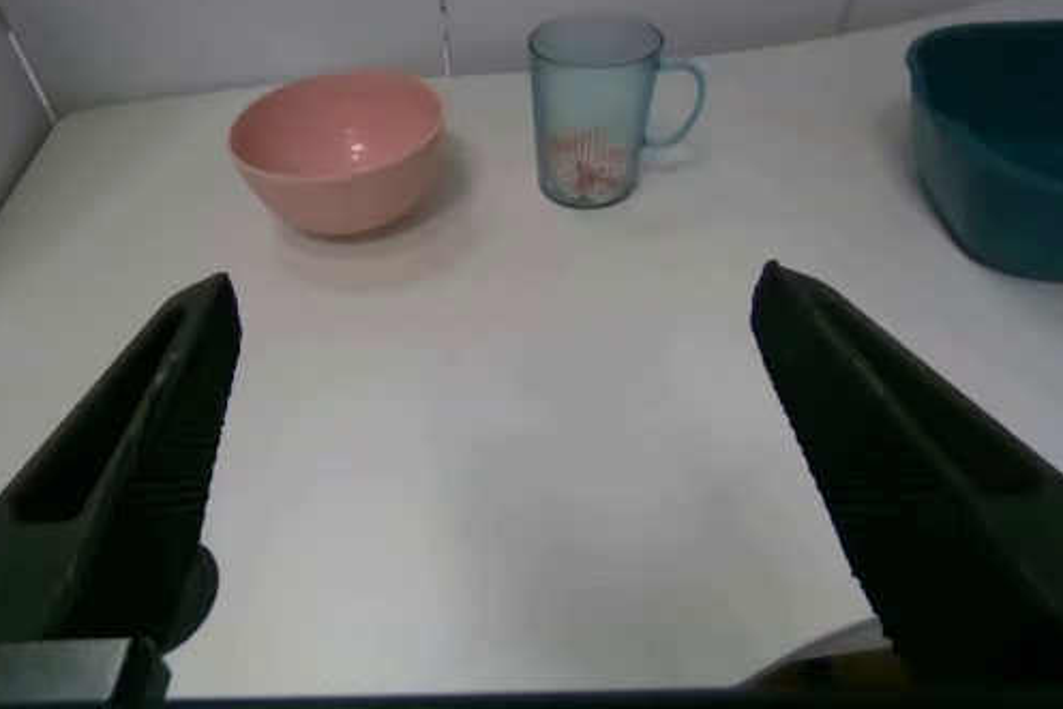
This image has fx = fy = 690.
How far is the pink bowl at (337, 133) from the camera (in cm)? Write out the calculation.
Real size ≈ 14.2 cm
Edge pixels: (232, 154), (440, 154)
Size in the image = 440 - 232 = 208 px
Depth = focal length * real size / size in the image = 690 * 14.2 / 208 = 47.1 cm
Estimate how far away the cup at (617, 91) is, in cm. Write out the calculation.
Real size ≈ 13.0 cm
Edge pixels: (617, 16), (617, 202)
Size in the image = 202 - 16 = 186 px
Depth = focal length * real size / size in the image = 690 * 13.0 / 186 = 48.2 cm
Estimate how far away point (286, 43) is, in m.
0.64
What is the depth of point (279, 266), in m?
0.50
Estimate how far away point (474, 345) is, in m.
0.44
